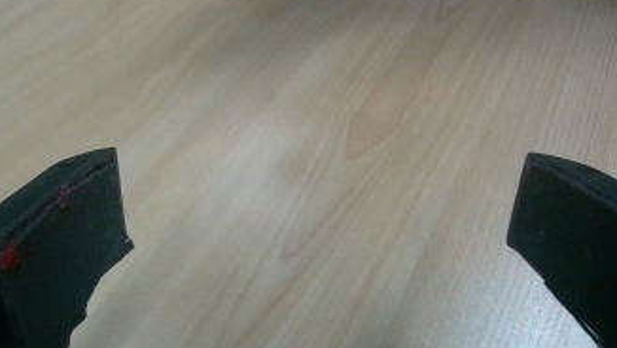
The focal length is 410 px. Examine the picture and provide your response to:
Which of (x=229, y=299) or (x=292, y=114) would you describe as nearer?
(x=229, y=299)

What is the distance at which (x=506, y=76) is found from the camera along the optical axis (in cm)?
22.9

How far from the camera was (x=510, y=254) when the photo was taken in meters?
0.17

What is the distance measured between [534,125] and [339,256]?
4.71 inches

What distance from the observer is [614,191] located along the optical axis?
7.3 cm

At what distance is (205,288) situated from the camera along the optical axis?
162mm

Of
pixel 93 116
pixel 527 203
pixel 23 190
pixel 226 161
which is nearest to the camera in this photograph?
pixel 23 190

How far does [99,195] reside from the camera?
76mm

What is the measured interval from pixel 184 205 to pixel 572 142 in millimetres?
183

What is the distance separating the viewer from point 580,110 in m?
0.21

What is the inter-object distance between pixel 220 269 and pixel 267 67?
127 mm

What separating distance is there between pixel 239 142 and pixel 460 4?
0.18 m

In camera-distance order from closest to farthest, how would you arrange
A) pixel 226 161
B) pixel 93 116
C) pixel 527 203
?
pixel 527 203 < pixel 226 161 < pixel 93 116

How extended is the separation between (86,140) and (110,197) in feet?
0.50

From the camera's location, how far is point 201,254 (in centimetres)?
17.0

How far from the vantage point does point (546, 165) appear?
8.2 cm

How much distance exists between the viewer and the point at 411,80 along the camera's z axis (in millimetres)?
229

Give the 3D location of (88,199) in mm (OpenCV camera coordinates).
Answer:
(-40, 5, 72)

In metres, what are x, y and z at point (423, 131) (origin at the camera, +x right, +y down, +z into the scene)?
(0.056, -0.021, 0.207)

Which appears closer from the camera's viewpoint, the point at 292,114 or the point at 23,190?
the point at 23,190

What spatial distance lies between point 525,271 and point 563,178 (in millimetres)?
101

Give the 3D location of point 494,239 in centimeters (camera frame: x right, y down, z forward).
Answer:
(7.5, 2.6, 17.3)

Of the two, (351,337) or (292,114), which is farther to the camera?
(292,114)
